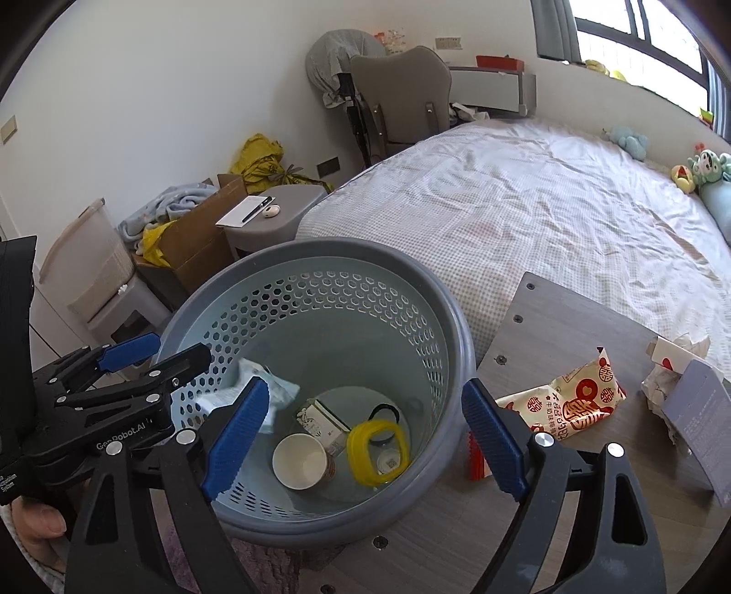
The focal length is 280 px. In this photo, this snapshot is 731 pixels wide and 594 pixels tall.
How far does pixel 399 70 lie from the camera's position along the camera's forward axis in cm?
83.8

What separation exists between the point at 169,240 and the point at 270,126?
792mm

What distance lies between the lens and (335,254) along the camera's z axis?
0.273 metres

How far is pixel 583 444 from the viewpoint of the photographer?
12.5 cm

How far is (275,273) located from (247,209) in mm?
637

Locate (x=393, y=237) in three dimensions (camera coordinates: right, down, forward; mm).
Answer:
(47, -116, 465)

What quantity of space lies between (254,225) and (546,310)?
2.408 feet

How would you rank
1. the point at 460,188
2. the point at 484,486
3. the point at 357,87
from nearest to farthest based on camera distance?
the point at 484,486, the point at 460,188, the point at 357,87

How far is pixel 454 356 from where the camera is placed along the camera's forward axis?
169 mm

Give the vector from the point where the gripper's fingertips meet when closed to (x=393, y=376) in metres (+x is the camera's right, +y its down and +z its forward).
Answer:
(0.035, 0.056, 0.228)

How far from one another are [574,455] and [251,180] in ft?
4.313

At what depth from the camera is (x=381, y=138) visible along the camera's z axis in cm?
121.0

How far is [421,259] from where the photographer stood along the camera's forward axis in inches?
16.48

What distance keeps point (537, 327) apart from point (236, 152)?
135.5 centimetres

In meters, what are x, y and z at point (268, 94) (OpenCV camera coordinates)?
(-0.475, -1.033, 1.022)

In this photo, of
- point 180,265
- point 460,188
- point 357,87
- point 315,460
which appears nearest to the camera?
point 315,460

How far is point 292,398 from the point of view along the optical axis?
39.6 centimetres

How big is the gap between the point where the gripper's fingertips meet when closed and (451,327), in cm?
8.0

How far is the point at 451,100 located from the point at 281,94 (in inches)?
32.91

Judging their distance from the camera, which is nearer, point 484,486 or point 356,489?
point 484,486

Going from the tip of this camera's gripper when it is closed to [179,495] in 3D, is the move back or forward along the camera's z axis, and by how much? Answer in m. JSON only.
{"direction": "back", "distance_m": 0.082}

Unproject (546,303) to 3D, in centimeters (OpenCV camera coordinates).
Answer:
(15.6, -0.2, 20.6)

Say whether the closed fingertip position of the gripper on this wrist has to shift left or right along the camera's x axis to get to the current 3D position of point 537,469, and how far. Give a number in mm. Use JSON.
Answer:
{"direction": "right", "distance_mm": 49}

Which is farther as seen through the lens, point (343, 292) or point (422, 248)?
point (422, 248)

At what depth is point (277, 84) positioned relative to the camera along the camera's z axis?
1.023 metres

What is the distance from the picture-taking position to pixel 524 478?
0.198ft

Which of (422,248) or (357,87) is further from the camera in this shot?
(357,87)
